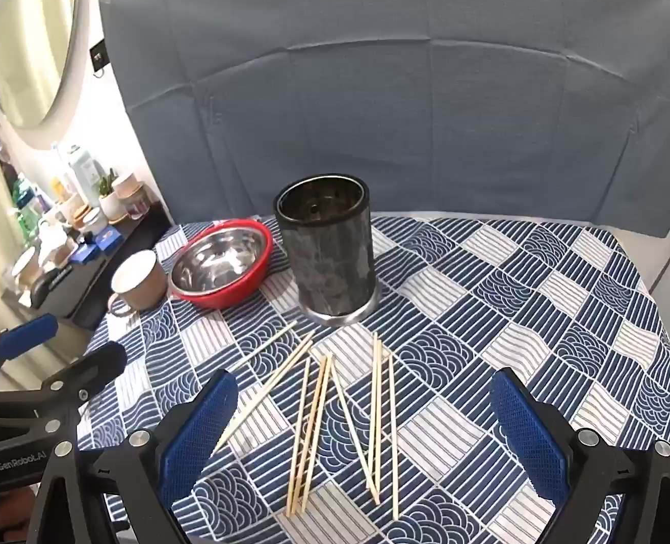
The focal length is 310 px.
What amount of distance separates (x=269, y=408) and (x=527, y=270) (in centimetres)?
41.8

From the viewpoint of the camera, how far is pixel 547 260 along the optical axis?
431mm

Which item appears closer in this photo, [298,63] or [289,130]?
[298,63]

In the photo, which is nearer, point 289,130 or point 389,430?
point 389,430

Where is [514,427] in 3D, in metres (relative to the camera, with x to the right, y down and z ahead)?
(0.056, 0.049, 0.079)

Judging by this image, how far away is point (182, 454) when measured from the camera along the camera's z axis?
6.8 cm

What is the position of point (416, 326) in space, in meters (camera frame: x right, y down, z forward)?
(0.104, 0.069, 0.390)

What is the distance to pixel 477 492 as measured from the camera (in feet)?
0.747

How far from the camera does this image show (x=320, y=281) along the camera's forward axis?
1.181 ft

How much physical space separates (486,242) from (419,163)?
0.174 meters

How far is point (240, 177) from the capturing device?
1.861ft

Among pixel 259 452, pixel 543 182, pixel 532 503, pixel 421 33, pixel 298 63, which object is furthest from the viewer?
pixel 543 182

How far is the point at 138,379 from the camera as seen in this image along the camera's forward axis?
385mm

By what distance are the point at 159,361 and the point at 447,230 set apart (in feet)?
1.681

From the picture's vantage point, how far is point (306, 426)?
1.038 feet

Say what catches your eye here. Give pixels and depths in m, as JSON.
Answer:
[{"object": "tabletop", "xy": [538, 302], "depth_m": 0.375}, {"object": "chopsticks", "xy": [310, 425], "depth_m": 0.312}, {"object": "black holder", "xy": [327, 256], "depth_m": 0.336}]

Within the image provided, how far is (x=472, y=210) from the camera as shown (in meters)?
0.526

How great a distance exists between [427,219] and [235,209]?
0.384 metres
